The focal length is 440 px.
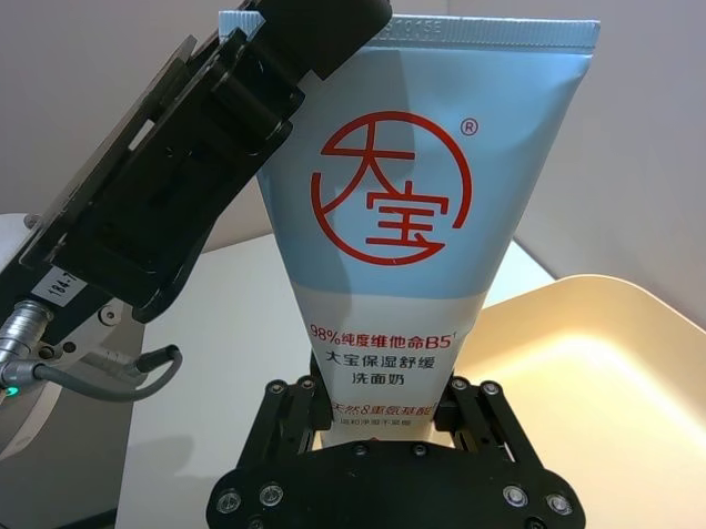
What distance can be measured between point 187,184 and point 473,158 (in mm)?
59

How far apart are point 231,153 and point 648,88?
35.8 centimetres

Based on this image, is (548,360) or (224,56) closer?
(224,56)

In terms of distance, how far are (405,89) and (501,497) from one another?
9.9cm

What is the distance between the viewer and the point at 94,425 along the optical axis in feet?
2.993

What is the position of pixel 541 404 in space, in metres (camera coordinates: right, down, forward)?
(0.172, 0.128, 0.397)

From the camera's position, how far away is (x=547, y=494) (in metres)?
0.110

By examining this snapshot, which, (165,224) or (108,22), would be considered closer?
(165,224)

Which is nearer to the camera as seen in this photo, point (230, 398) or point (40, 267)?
point (40, 267)

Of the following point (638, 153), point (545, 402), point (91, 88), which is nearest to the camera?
point (638, 153)

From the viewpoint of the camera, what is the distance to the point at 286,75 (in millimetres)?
77

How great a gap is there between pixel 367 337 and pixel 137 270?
0.064 m

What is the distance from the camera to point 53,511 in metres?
1.098

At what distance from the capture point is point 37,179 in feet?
2.013

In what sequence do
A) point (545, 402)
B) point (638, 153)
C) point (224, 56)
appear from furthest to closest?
1. point (545, 402)
2. point (638, 153)
3. point (224, 56)

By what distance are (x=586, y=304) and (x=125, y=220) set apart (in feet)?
1.420

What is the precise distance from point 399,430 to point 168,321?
0.535 metres

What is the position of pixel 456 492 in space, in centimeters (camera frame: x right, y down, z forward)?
(2.6, 5.7, 10.9)

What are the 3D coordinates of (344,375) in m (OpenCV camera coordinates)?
(-0.003, 0.035, 0.136)

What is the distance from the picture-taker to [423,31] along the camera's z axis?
7.8 cm

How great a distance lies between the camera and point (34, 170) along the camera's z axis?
1.985ft

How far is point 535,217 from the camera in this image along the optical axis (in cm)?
52.3

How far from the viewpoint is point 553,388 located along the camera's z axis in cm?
40.6
